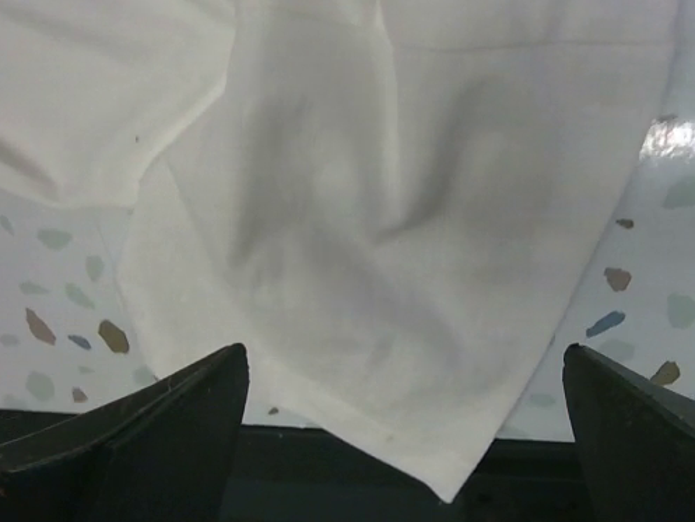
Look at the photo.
How far do the fingertips need to slide left or right to match up with the white cloth near (385, 209)? Reply in plain English. Answer: Something like 8 millimetres to the left.
Suppose you drive the end effector forward by 50 millimetres. Would you still come up short of the white cloth near (385, 209)? True or false? Answer: True
